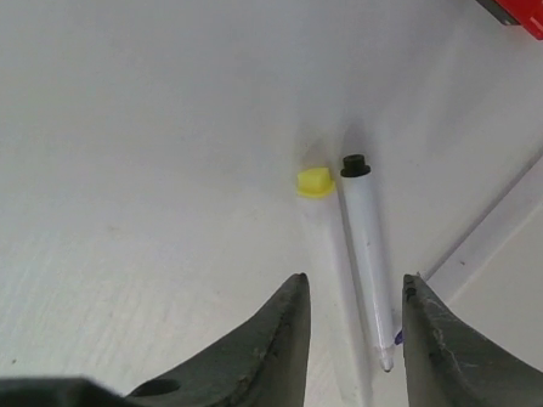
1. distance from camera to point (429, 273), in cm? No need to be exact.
The depth is 18 centimeters.
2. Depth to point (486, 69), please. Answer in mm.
163 millimeters or so.
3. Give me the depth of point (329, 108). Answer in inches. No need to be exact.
Maybe 6 inches.
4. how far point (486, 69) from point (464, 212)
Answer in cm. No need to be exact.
Roughly 5 centimeters.
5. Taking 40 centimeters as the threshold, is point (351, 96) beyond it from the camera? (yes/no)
no
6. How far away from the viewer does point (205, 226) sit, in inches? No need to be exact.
7 inches, roughly.
